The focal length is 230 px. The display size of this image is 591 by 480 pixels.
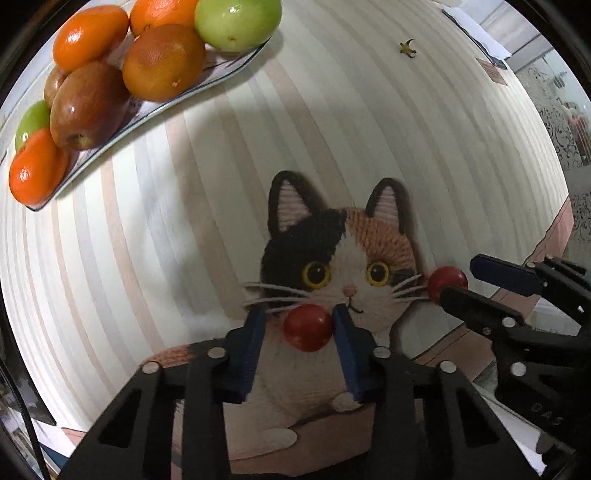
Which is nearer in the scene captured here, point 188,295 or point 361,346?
point 361,346

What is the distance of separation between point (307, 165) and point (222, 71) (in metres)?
0.11

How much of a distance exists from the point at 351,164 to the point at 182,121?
14.1 cm

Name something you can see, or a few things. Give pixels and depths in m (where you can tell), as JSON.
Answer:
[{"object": "striped table", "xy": [406, 147], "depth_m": 0.166}, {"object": "orange", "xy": [162, 61]}, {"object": "cat mat", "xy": [332, 240], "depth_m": 0.156}]

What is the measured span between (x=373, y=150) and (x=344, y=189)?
46 millimetres

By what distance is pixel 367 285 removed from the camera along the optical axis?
15.7 cm

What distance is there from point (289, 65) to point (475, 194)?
22.4 cm

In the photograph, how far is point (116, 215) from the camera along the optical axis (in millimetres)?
137

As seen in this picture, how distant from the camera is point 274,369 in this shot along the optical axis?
148 mm

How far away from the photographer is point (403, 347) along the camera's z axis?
6.30 inches

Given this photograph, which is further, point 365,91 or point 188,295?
point 365,91

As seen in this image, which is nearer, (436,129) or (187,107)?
(187,107)

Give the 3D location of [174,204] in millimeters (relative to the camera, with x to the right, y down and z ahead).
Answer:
(-89, -33, 143)

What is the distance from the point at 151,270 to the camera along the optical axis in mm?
140

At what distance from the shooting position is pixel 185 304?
0.467ft

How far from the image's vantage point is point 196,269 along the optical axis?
0.473 feet

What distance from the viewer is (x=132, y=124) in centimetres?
13.0

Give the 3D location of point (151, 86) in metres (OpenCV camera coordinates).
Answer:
(-0.095, -0.106, 0.093)
